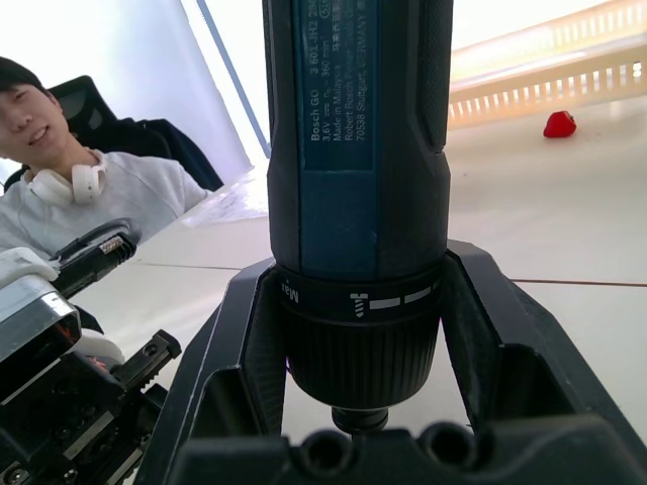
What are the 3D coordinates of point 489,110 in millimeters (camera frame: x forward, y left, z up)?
(406, -174, 135)

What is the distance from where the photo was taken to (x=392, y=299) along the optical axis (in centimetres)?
7.5

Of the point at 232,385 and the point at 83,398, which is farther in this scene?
the point at 83,398

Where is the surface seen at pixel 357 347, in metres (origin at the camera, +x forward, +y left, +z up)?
(0.078, -0.007, -0.021)

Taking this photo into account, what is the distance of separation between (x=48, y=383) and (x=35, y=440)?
17mm

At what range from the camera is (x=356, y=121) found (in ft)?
0.215

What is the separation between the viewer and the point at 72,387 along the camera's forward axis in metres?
0.136

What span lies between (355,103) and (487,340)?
44mm

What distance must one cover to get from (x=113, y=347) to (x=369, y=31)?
0.511 ft

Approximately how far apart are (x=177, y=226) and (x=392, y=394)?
1.957ft

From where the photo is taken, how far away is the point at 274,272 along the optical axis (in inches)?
3.39

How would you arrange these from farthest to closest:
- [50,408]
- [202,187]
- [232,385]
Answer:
[202,187] → [50,408] → [232,385]

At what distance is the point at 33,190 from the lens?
32.12 inches

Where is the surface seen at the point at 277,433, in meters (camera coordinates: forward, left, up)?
(0.074, 0.008, -0.036)

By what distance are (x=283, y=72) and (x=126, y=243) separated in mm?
126

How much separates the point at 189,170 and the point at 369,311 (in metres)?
1.037

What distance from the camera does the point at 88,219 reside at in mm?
846

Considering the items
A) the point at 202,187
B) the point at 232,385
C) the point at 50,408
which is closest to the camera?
the point at 232,385

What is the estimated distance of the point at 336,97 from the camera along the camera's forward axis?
0.214 ft

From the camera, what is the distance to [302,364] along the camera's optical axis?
8.6 cm

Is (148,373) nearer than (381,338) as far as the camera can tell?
No

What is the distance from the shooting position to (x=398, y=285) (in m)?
0.074

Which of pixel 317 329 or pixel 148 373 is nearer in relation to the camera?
pixel 317 329
